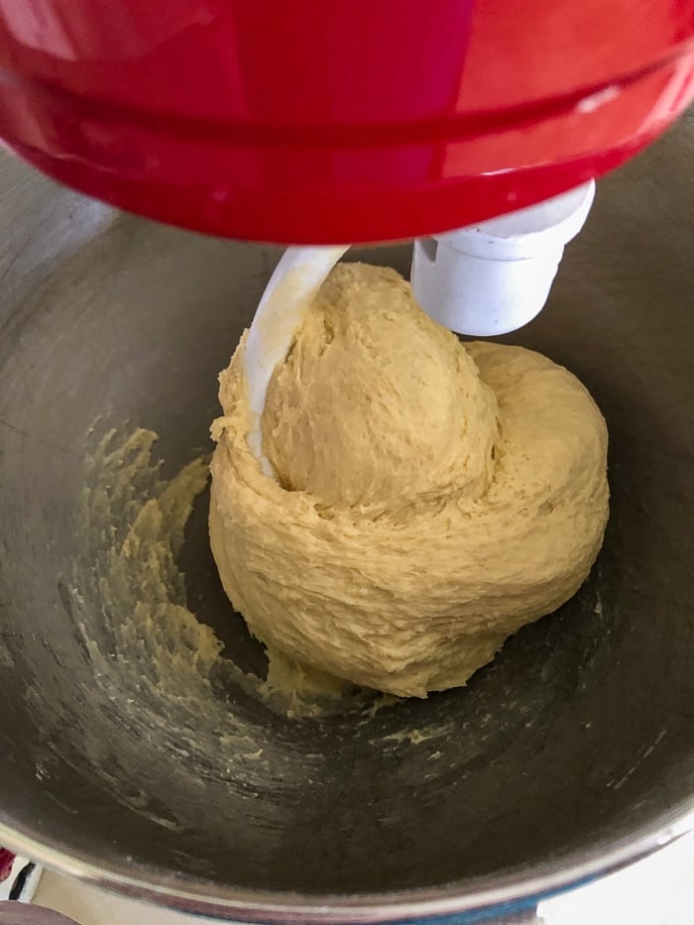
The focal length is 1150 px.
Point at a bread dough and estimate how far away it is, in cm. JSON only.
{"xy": [404, 493], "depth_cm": 40.2}
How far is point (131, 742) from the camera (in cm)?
39.1
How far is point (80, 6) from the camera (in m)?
0.218
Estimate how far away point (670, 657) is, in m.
0.379
